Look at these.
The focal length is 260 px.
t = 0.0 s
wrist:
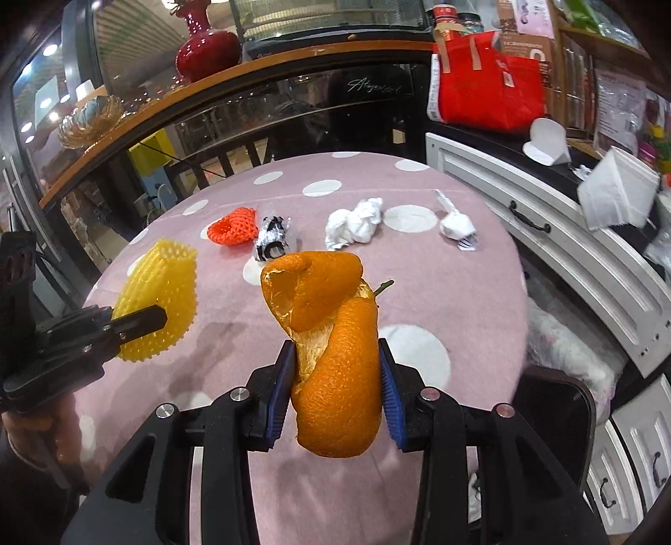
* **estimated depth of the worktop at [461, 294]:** 215 mm
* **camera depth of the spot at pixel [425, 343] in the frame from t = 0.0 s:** 189 mm
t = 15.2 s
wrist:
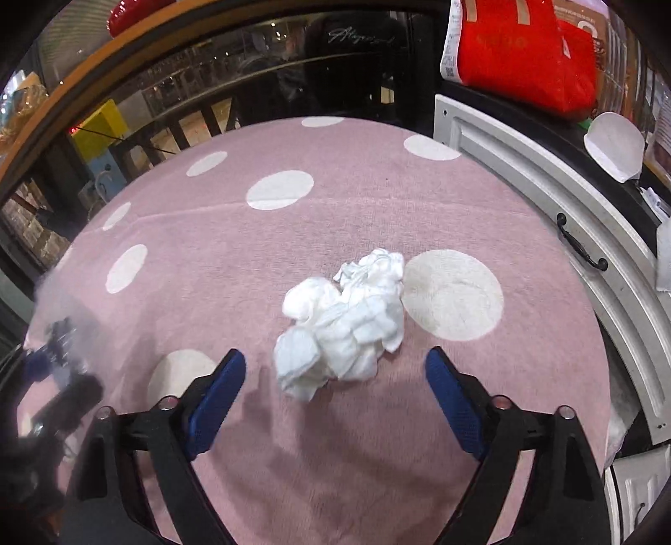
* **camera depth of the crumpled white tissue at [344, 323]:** 113 mm
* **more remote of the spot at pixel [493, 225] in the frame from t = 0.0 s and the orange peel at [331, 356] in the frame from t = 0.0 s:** The spot at pixel [493, 225] in the frame from t = 0.0 s
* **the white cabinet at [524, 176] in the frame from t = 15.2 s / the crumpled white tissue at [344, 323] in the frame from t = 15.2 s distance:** 397 mm
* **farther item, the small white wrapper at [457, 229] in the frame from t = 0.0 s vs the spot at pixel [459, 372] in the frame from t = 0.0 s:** The small white wrapper at [457, 229] in the frame from t = 0.0 s
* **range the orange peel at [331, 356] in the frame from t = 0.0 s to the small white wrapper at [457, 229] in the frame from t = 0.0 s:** 218 mm
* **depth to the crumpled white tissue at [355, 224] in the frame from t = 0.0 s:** 279 mm
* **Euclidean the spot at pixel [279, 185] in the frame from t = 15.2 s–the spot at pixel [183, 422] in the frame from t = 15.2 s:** 233 mm
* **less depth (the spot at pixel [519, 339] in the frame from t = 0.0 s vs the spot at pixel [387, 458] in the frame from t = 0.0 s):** The spot at pixel [387, 458] in the frame from t = 0.0 s
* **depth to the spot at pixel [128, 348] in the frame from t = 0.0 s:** 138 mm
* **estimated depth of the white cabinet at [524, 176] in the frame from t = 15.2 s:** 303 mm
